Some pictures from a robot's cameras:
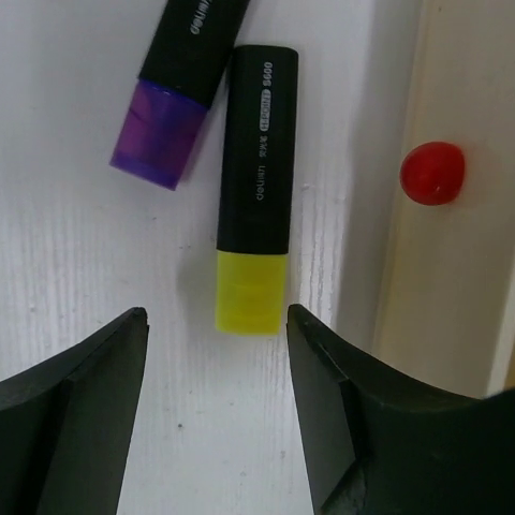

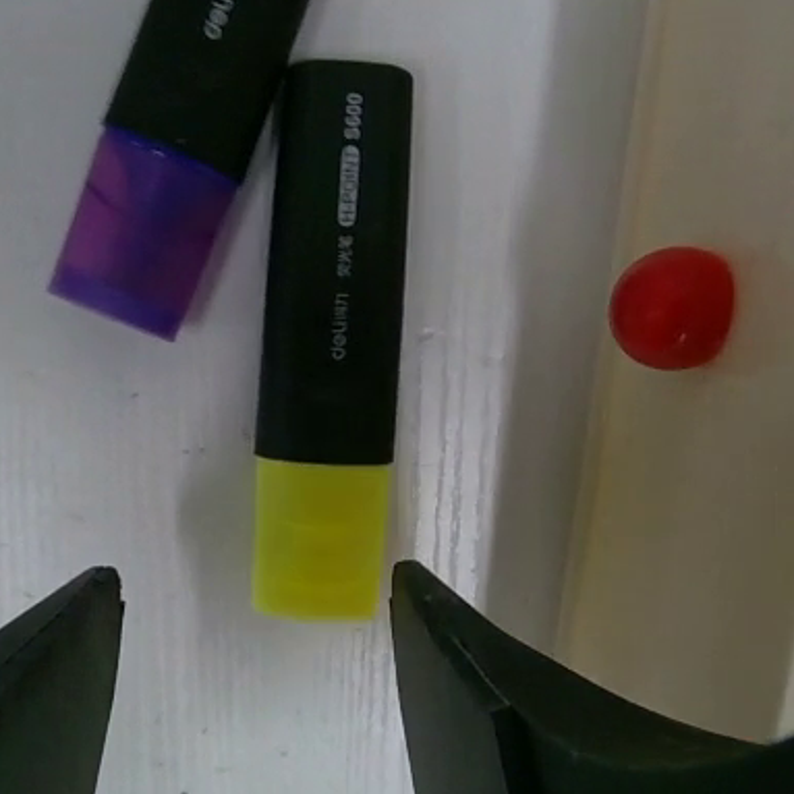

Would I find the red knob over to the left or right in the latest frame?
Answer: right
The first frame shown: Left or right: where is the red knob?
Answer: right
